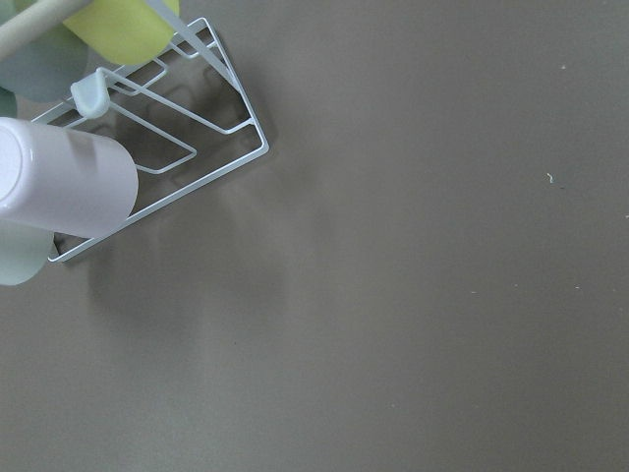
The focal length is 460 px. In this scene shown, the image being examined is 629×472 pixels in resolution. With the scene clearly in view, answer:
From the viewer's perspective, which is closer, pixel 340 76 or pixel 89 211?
pixel 89 211

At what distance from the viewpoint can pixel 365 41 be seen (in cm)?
38.4

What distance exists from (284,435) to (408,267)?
173mm

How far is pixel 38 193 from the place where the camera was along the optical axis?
0.260 metres

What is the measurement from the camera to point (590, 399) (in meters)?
0.338

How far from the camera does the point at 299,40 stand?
396 millimetres

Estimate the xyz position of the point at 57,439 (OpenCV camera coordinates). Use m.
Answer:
(-0.238, 0.185, 0.421)

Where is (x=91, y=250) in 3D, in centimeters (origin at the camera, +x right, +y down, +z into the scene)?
(-20.7, 1.1, 42.4)

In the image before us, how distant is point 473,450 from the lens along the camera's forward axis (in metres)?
0.351

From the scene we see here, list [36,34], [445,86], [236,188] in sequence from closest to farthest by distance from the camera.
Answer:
[36,34]
[445,86]
[236,188]

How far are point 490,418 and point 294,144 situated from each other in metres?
0.270

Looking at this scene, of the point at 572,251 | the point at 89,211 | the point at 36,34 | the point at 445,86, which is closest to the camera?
the point at 36,34

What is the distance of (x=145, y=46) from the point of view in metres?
0.321

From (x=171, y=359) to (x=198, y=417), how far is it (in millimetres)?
55

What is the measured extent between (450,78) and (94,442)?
1.453 feet

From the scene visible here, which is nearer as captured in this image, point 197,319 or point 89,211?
point 89,211

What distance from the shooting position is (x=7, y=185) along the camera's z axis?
25.1 centimetres

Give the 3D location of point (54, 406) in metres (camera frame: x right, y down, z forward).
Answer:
(-0.242, 0.156, 0.423)

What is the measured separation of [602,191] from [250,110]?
284 millimetres

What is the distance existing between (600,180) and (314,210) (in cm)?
22.0

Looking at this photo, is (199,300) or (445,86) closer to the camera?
(445,86)

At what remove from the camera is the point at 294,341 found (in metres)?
0.383

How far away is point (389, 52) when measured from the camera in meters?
0.380
